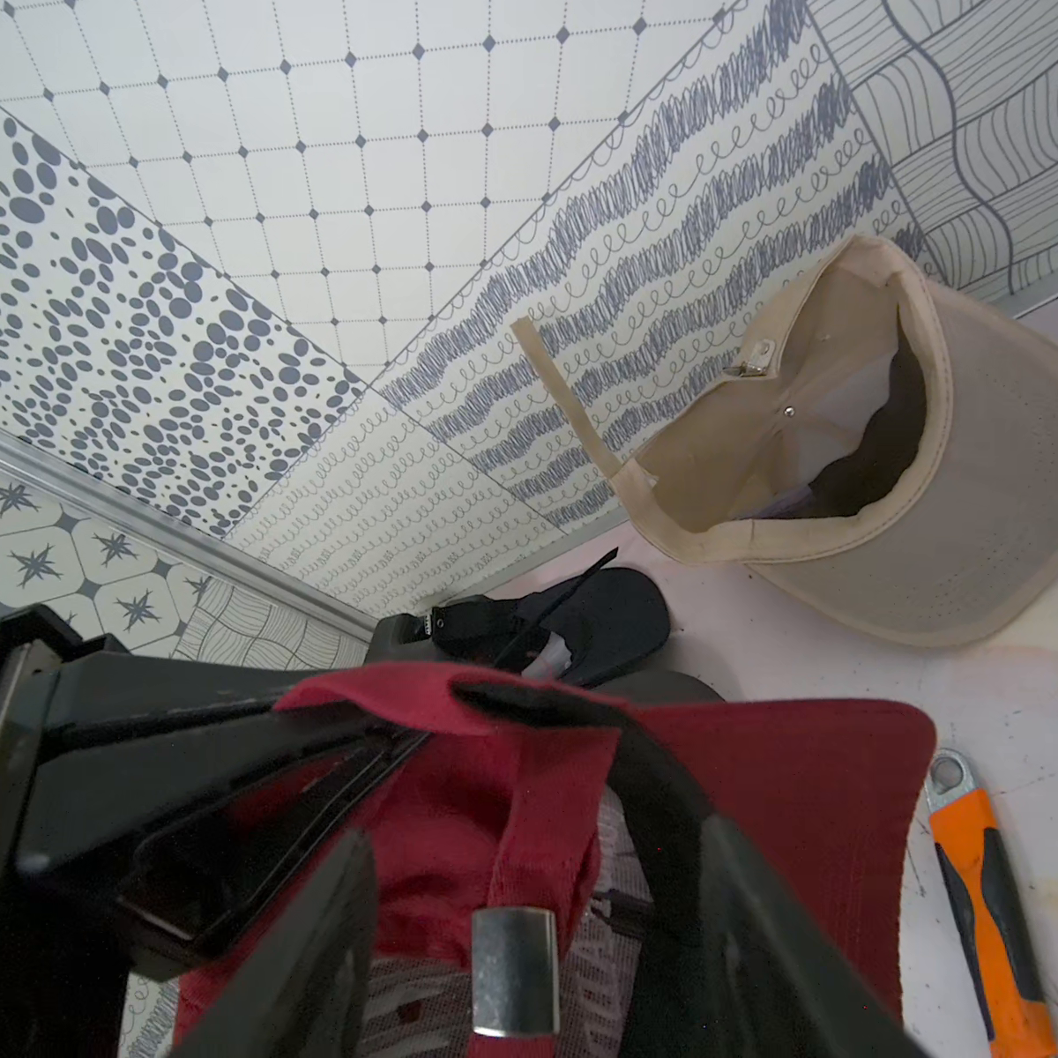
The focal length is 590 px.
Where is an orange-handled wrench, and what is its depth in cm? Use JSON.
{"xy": [988, 906], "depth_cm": 26.5}
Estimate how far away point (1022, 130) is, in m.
0.353
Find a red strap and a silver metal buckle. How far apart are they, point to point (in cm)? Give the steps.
Red strap: at (547, 816), depth ≈ 12.8 cm
Silver metal buckle: at (514, 971), depth ≈ 12.1 cm
Difference in the image plane ≈ 2.7 cm
Depth difference = 12.8 − 12.1 = 0.7 cm
Straight-line distance = √(difference in the image plane² + depth difference²) = √(2.7² + 0.7²) = 2.8 cm
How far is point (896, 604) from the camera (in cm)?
34.7
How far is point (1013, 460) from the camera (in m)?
0.316
